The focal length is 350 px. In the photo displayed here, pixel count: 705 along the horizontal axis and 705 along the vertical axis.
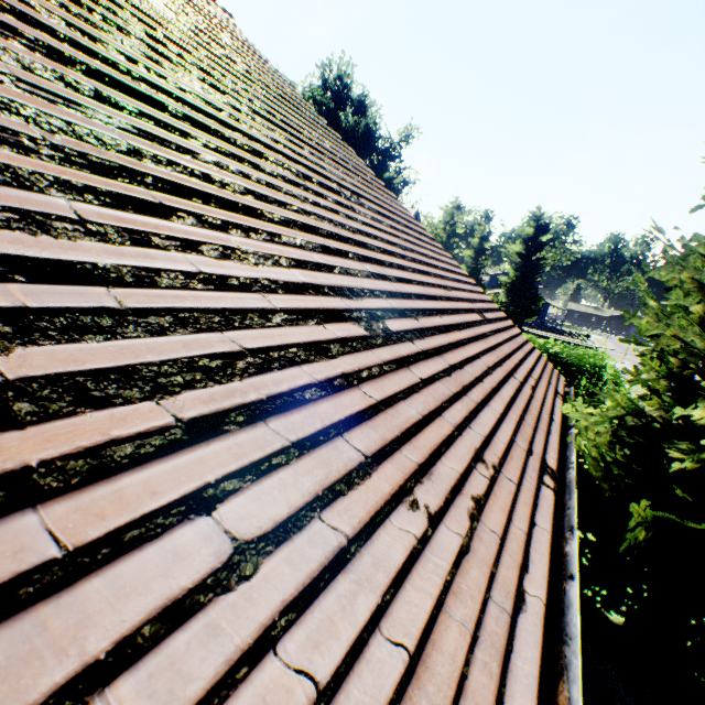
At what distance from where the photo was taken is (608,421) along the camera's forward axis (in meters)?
4.93

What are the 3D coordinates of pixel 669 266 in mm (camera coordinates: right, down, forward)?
(4531, -1237, 5043)

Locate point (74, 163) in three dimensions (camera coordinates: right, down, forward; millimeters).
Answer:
(-1055, -717, 1337)

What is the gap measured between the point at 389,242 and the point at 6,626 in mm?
3865

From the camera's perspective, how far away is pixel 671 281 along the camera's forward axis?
506 centimetres

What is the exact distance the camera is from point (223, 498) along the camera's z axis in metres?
1.01

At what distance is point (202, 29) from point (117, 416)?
4.42m

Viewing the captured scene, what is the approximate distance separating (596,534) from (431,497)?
5777 mm

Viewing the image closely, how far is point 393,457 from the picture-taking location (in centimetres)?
169

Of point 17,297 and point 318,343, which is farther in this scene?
point 318,343

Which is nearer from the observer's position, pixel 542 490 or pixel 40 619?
pixel 40 619

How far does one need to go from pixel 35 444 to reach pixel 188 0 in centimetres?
517

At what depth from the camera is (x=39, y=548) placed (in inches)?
27.5

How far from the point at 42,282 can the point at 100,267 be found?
0.19m

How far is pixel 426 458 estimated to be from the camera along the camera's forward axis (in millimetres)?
1898

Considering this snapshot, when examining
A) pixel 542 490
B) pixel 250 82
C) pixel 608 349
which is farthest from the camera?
pixel 608 349

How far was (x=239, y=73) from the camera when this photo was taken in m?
3.60

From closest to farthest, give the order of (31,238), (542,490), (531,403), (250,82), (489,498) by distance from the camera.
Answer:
(31,238) < (489,498) < (542,490) < (250,82) < (531,403)

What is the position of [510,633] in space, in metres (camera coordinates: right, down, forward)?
(0.70, 1.24, 1.56)

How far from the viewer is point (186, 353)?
3.95 feet

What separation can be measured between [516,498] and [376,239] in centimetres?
264

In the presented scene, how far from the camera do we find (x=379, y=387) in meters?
1.98

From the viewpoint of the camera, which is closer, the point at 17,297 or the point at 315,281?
the point at 17,297
